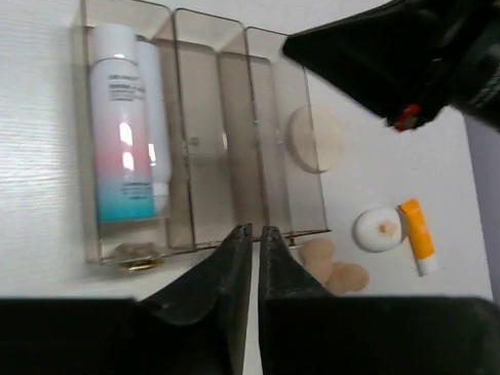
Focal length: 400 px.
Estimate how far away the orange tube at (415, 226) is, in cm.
63.2
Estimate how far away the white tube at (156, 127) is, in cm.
36.6
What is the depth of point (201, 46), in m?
0.452
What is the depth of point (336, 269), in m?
0.502
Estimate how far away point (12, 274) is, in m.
0.320
